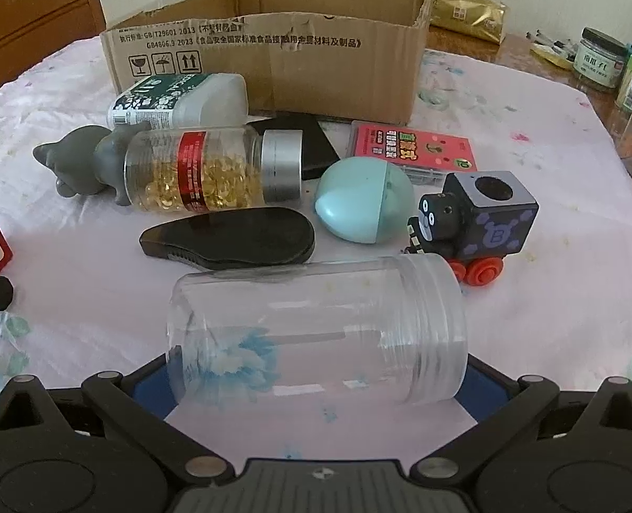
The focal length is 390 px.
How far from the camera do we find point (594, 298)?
170 mm

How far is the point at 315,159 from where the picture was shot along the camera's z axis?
0.749 feet

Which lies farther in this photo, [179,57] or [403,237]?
[179,57]

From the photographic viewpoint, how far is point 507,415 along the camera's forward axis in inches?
2.72

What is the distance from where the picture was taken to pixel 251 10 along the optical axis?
42.8 centimetres

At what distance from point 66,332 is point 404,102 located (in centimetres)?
24.0

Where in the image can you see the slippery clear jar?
[318,333]

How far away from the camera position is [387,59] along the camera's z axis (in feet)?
0.728

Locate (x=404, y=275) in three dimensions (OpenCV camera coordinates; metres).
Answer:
(0.027, 0.006, 0.116)

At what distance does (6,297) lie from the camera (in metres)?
0.159

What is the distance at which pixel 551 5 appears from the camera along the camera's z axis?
0.947 m

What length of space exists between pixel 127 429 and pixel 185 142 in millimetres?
148

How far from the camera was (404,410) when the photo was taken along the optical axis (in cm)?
13.6

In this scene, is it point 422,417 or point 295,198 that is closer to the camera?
point 422,417

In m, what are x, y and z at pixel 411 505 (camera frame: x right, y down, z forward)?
(0.013, 0.035, 0.046)

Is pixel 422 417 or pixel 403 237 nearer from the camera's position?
pixel 422 417

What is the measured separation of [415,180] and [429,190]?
0.010 metres

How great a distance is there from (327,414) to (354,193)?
0.338ft
